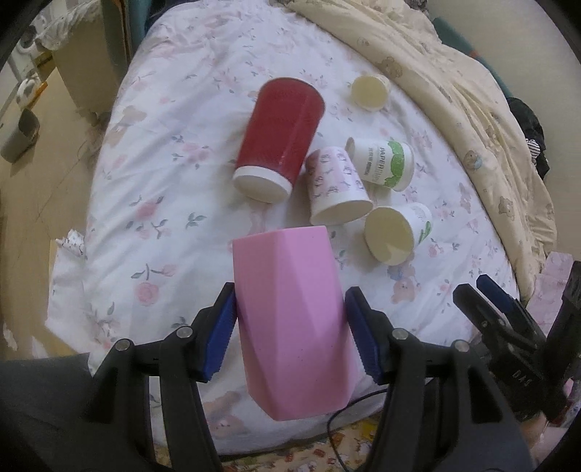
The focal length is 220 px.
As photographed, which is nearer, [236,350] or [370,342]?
[370,342]

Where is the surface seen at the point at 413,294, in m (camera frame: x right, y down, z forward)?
(0.168, 0.085, 0.268)

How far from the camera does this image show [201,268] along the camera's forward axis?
198 mm

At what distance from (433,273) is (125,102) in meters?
0.511

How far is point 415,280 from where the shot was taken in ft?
0.910

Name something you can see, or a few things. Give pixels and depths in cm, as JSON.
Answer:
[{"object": "green-lettered cup", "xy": [385, 163], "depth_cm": 25.0}, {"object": "floral cup", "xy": [336, 185], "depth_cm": 20.9}, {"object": "red cup", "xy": [278, 138], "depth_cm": 19.7}, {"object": "pink cup", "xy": [294, 316], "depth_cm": 9.1}, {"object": "bed", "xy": [163, 182], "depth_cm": 20.3}]

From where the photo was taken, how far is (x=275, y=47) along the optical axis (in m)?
0.322

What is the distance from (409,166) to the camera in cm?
24.9

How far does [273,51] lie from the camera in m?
0.317

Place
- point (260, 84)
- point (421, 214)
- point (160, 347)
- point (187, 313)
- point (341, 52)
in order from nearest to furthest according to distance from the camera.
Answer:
point (160, 347) < point (187, 313) < point (421, 214) < point (260, 84) < point (341, 52)

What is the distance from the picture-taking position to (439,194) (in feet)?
1.139

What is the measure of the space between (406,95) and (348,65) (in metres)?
0.154

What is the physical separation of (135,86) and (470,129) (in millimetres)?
664

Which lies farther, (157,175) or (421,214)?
(421,214)

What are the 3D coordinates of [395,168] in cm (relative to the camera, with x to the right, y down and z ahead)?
(13.1, -8.1, 25.2)

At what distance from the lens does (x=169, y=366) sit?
56 millimetres

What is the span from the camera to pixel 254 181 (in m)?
0.199

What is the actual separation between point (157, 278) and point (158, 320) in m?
0.039
